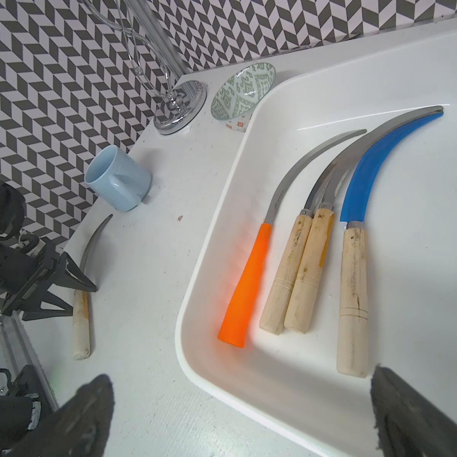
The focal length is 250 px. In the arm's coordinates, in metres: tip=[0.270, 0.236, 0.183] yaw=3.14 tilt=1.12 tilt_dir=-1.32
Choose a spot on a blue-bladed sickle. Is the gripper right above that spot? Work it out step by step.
Blue-bladed sickle: at (352, 349)
Spot straight below the gripper: (313, 407)
Offset right in the picture: about 0.041 m
Offset up in the picture: about 0.036 m
Picture right, in the arm's axes = (cos(yaw), sin(yaw)) = (cos(3.14), sin(3.14)) = (-1.000, 0.002)
Picture up, in the arm's axes = (-sin(yaw), cos(yaw)) = (-0.002, -1.000)
Move = offset right * picture right + offset up * picture up = 0.041 * (-1.000, 0.002) + 0.036 * (-0.002, -1.000) = (-0.041, -0.036) m
New position = tip + move = (0.270, 0.236) + (-0.041, -0.036) = (0.229, 0.200) m
Distance to move = sqrt((-0.041)^2 + (-0.036)^2) = 0.055 m
Lined up (within 0.02 m)? 0.055 >= 0.02, so no
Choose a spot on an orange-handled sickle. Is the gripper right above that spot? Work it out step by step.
Orange-handled sickle: at (233, 330)
Spot straight below the gripper: (313, 407)
Offset right in the picture: about -0.069 m
Offset up in the picture: about 0.066 m
Picture right, in the arm's axes = (cos(yaw), sin(yaw)) = (cos(3.14), sin(3.14)) = (-1.000, 0.002)
Picture up, in the arm's axes = (-sin(yaw), cos(yaw)) = (-0.002, -1.000)
Move = offset right * picture right + offset up * picture up = -0.069 * (-1.000, 0.002) + 0.066 * (-0.002, -1.000) = (0.069, -0.066) m
New position = tip + move = (0.270, 0.236) + (0.069, -0.066) = (0.339, 0.170) m
Distance to move = sqrt(0.069^2 + (-0.066)^2) = 0.095 m
Lined up (within 0.02 m)? 0.095 >= 0.02, so no
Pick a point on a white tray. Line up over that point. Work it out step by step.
White tray: at (456, 316)
Spot straight below the gripper: (313, 407)
Offset right in the picture: about 0.121 m
Offset up in the picture: about 0.055 m
Picture right, in the arm's axes = (cos(yaw), sin(yaw)) = (cos(3.14), sin(3.14)) = (-1.000, 0.002)
Picture up, in the arm's axes = (-sin(yaw), cos(yaw)) = (-0.002, -1.000)
Move = offset right * picture right + offset up * picture up = 0.121 * (-1.000, 0.002) + 0.055 * (-0.002, -1.000) = (-0.121, -0.055) m
New position = tip + move = (0.270, 0.236) + (-0.121, -0.055) = (0.149, 0.181) m
Distance to move = sqrt((-0.121)^2 + (-0.055)^2) = 0.133 m
Lined up before the move (within 0.02 m)? 0.133 >= 0.02, so no
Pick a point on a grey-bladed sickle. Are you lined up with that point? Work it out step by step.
Grey-bladed sickle: at (340, 138)
Spot straight below the gripper: (313, 407)
Offset right in the picture: about 0.088 m
Offset up in the picture: about 0.279 m
Picture right, in the arm's axes = (cos(yaw), sin(yaw)) = (cos(3.14), sin(3.14)) = (-1.000, 0.002)
Picture up, in the arm's axes = (-sin(yaw), cos(yaw)) = (-0.002, -1.000)
Move = offset right * picture right + offset up * picture up = 0.088 * (-1.000, 0.002) + 0.279 * (-0.002, -1.000) = (-0.089, -0.279) m
New position = tip + move = (0.270, 0.236) + (-0.089, -0.279) = (0.181, -0.043) m
Distance to move = sqrt((-0.089)^2 + (-0.279)^2) = 0.293 m
Lined up (within 0.02 m)? 0.293 >= 0.02, so no
